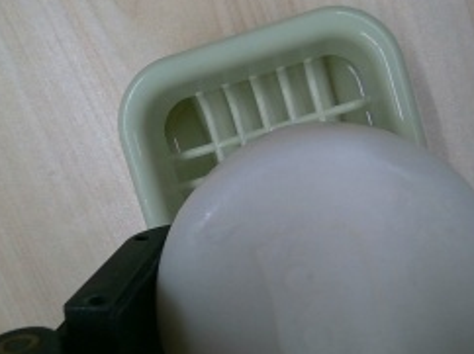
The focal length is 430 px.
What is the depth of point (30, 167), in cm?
16.0
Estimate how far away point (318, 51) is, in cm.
12.3
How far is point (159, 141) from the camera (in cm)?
12.6
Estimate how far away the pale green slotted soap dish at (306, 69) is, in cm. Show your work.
Physical size ≈ 8.2 cm
Edges: (126, 153), (403, 66)
Apparent size = √((403 - 126)² + (153 - 66)²) = 290 px
Distance = focal length · physical size / apparent size = 430 · 8.2 / 290 = 12.2 cm
